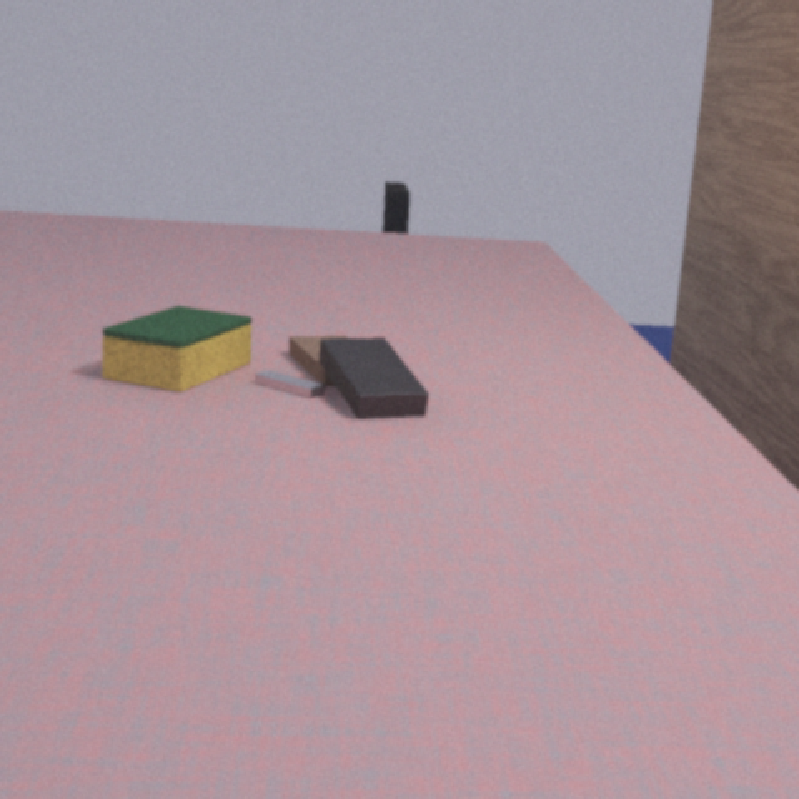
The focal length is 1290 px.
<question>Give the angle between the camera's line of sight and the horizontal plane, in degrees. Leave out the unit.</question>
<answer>16</answer>
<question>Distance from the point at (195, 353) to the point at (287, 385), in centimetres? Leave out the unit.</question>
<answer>7.4</answer>
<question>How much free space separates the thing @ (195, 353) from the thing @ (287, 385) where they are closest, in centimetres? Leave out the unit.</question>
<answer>3.1</answer>
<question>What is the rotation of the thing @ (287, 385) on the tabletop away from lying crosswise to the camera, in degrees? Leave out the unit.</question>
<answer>38</answer>
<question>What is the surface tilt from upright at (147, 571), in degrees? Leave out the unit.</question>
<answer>90</answer>
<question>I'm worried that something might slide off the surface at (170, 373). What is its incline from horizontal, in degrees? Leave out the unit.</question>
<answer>90</answer>
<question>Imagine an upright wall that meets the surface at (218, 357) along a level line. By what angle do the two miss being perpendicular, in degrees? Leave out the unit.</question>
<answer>90</answer>
